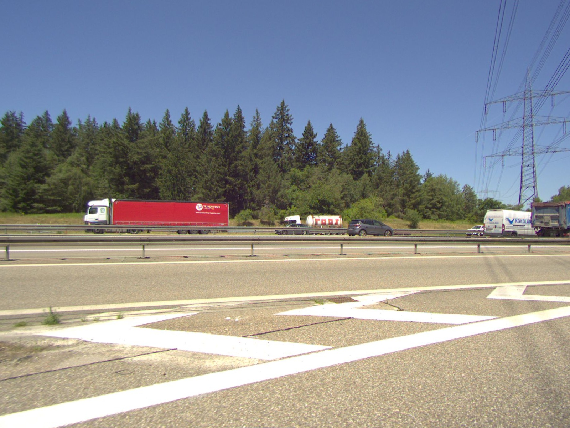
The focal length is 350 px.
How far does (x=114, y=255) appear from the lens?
11845 mm

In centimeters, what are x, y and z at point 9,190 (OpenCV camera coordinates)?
(-5917, -473, 7229)

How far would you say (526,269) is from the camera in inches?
433

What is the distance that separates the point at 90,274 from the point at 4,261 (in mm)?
3689

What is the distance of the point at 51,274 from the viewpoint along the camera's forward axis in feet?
24.5

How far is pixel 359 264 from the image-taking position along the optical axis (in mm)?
10781

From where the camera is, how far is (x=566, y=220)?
28.9m

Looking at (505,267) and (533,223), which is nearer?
(505,267)

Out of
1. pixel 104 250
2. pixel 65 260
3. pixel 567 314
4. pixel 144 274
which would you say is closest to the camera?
pixel 567 314

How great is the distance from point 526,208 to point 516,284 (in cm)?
2608

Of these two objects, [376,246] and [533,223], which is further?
[533,223]

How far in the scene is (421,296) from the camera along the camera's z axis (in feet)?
21.4

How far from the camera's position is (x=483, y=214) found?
3225 cm

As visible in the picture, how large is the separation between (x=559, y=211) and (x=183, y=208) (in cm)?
3639

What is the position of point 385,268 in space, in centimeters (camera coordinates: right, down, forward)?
(289, 150, 1027)

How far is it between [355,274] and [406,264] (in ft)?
10.4

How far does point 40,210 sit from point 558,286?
291 feet

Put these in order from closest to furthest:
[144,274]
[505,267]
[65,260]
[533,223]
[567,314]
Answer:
[567,314] → [144,274] → [65,260] → [505,267] → [533,223]

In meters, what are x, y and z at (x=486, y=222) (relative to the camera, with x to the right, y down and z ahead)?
(17.83, 0.74, 32.10)

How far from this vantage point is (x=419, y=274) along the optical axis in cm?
902

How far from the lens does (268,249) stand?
16.2 metres

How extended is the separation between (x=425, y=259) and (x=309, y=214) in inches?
2619

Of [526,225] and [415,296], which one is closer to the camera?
[415,296]
